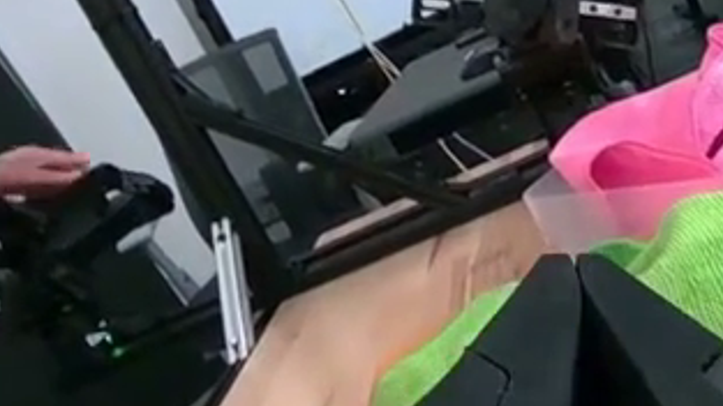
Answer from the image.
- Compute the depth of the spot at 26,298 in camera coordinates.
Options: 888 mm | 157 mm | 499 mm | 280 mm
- 888 mm
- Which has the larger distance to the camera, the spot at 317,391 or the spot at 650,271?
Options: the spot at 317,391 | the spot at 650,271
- the spot at 317,391
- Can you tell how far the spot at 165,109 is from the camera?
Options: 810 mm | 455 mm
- 810 mm
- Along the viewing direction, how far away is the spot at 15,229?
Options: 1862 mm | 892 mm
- 892 mm
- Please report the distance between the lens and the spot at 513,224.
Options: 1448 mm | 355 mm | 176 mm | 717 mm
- 717 mm
